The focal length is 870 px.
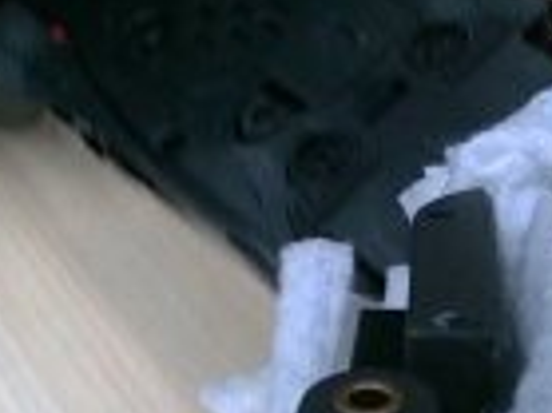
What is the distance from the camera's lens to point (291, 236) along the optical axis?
118 mm

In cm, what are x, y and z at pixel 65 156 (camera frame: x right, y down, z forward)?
(-4.1, -1.0, 18.5)

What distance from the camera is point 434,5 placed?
149 millimetres

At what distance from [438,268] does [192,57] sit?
8.4 centimetres

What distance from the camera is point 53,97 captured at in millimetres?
162

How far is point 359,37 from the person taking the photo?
14.9 centimetres

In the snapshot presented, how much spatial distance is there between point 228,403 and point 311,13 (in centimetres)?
6.8

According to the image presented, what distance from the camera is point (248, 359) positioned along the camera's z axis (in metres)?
0.15

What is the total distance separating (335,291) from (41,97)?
0.08 m

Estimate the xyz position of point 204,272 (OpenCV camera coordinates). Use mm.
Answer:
(-12, 12, 164)

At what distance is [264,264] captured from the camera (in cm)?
13.2

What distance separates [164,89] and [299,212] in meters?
0.04

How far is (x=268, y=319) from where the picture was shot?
0.16 meters

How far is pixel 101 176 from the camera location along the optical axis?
18.0 cm

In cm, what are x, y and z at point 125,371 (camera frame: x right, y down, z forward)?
(-2.5, 2.8, 15.5)

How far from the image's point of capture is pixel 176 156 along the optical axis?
0.15 metres
